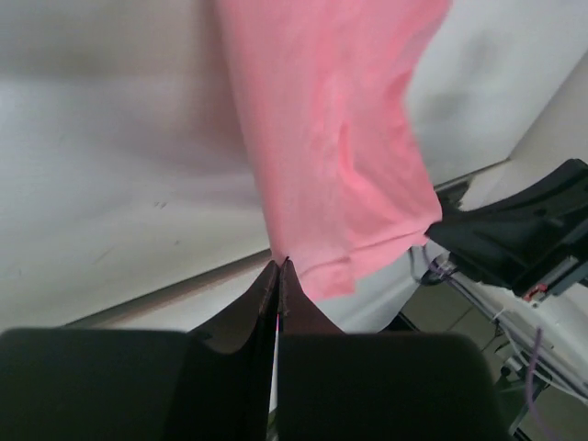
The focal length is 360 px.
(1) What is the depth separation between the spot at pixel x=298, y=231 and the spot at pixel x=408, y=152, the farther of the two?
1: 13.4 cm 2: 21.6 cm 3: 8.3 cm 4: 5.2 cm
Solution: 3: 8.3 cm
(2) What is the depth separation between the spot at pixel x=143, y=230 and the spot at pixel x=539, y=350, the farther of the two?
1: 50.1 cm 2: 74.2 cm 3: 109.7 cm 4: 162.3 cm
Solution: 1: 50.1 cm
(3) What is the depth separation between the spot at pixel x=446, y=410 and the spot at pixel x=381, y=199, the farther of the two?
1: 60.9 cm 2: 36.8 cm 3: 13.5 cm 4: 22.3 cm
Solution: 4: 22.3 cm
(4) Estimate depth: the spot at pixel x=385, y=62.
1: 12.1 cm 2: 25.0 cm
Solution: 2: 25.0 cm
